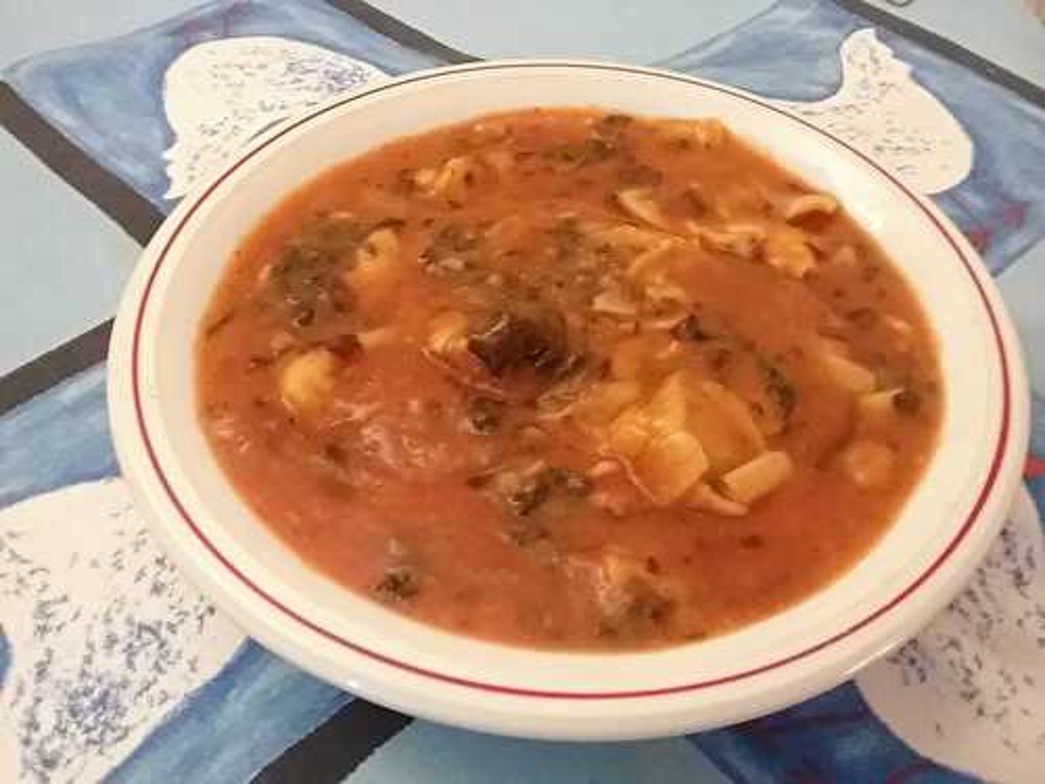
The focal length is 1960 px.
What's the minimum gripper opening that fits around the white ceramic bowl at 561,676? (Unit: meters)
The white ceramic bowl at 561,676: about 0.217 m.
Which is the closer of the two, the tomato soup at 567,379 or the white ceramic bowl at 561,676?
The white ceramic bowl is closer.
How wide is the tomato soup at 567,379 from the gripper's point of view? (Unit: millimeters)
Something like 189 mm.
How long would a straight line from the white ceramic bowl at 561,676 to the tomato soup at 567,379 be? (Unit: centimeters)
Around 9.4 cm, point to point.
